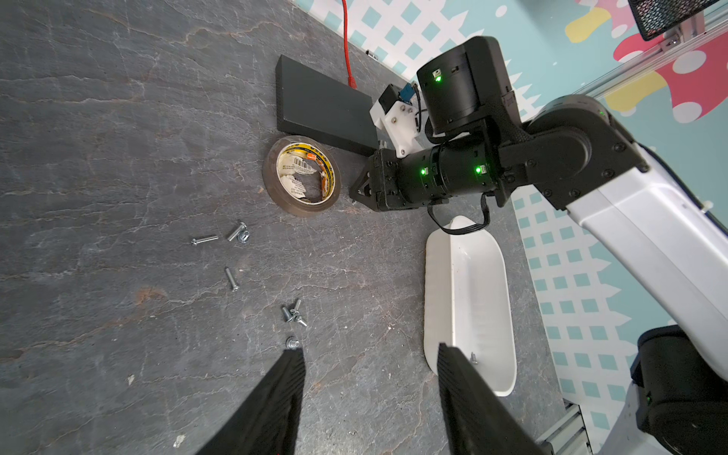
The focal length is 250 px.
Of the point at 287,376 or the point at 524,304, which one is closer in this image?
the point at 287,376

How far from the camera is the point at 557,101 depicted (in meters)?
0.20

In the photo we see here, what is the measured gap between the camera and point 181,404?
0.21 m

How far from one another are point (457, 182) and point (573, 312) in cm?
65.4

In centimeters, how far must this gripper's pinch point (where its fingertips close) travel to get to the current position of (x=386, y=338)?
26.9

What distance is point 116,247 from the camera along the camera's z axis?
0.21 metres

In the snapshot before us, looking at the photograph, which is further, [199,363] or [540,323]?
[540,323]

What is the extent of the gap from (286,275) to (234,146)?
0.15 meters

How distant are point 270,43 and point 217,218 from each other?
268 mm

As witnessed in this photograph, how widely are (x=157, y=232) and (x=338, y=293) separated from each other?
19.4 cm

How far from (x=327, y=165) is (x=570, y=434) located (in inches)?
29.74

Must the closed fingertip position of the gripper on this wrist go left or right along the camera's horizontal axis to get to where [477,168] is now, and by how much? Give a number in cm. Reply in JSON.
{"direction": "right", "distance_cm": 10.3}

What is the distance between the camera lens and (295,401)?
0.09 metres

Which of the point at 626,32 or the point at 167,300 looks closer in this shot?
the point at 167,300

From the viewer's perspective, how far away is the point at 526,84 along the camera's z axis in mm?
680

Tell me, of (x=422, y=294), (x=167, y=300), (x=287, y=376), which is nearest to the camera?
(x=287, y=376)

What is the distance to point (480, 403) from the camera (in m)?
0.07

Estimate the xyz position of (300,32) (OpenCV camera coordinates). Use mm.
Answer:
(-111, -294, 421)

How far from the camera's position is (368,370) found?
0.31m

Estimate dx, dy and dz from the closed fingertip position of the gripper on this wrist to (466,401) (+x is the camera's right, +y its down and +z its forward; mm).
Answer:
(27, -4, -26)

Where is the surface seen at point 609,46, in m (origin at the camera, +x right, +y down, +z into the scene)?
(0.573, -0.384, 0.596)

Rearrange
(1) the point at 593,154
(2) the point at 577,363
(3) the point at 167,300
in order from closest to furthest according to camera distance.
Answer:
1. (1) the point at 593,154
2. (3) the point at 167,300
3. (2) the point at 577,363

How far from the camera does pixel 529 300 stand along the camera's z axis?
649 mm

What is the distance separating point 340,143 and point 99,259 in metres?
0.28

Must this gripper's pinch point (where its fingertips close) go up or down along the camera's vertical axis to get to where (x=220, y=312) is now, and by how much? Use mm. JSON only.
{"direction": "down", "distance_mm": 31}

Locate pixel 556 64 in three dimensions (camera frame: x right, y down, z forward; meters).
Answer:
(0.474, -0.365, 0.631)

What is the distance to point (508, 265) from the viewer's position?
632 millimetres
